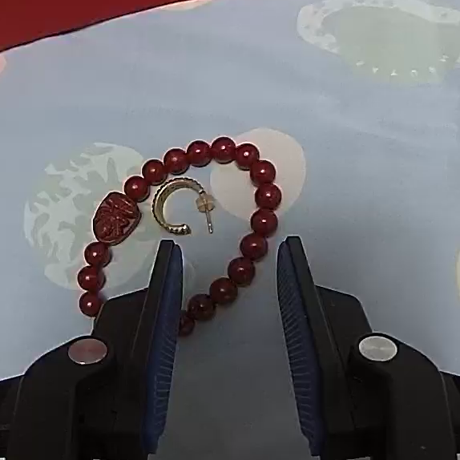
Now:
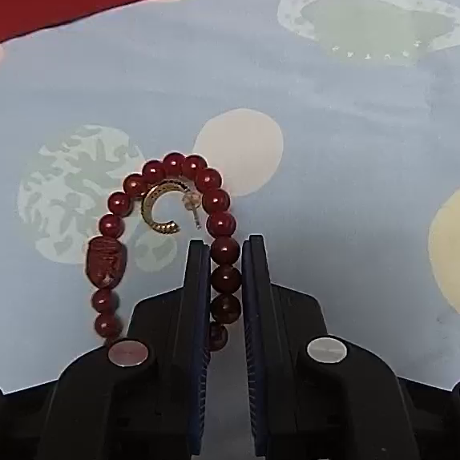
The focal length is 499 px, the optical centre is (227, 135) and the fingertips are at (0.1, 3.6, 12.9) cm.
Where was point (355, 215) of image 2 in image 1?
[382, 243]
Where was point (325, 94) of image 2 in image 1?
[350, 113]
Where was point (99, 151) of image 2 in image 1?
[111, 172]
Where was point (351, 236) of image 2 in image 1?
[378, 266]
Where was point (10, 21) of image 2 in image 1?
[13, 28]
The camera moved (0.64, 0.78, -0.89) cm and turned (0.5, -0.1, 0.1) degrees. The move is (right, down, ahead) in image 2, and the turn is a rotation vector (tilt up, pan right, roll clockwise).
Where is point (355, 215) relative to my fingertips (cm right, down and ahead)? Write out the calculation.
Match in image 1: (382, 243)
Lens distortion: too large to triangulate
Depth: about 14.2 cm
Right of the camera: about 3.8 cm
Down from the camera: about 2.4 cm
From the fingertips = (right, down, depth) - fingertips = (3.8, 2.4, 14.2) - (0.1, 3.6, 12.9) = (3.7, -1.2, 1.3) cm
Would closing now pinch that exact spot? no
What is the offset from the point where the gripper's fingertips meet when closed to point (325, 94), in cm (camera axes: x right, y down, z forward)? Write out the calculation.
Match in image 1: (350, 113)
Lens distortion: small
Corrected for the turn = (350, 113) rotated by (-0.5, 0.1, -0.1) degrees = (351, 117)
Parallax in x = 351 - 325 = 26 px
Pixels from centre = 351 - 227 = 124 px
Depth = (focal length * move right - pixels from centre * move ahead) / parallax = (499 * 0.64 - 124 * (-0.89)) / 26 = (319.36 - (-110.36)) / 26 = 429.72 / 26 = 16.5 cm
Right of the camera = (x - centre x) * depth / focal length = (325 - 227) * 16.5 / 499 = 3.2 cm
Down from the camera = (y - centre y) * depth / focal length = (94 - 135) * 16.5 / 499 = -1.4 cm
From the fingertips = (right, down, depth) - fingertips = (3.2, -1.4, 16.5) - (0.1, 3.6, 12.9) = (3.1, -5.0, 3.6) cm
Would closing now pinch that exact spot? no
